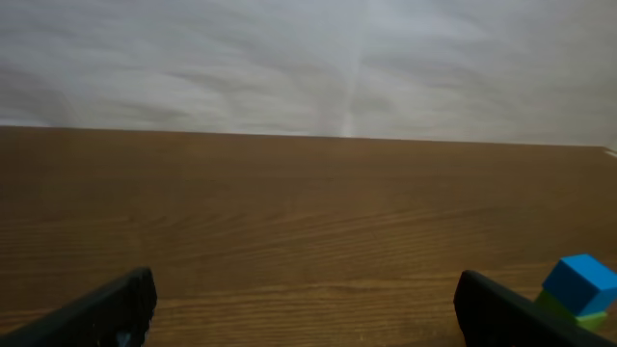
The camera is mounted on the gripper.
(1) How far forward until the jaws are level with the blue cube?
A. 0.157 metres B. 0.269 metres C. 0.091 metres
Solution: C. 0.091 metres
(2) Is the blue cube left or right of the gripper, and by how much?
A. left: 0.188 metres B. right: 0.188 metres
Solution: B. right: 0.188 metres
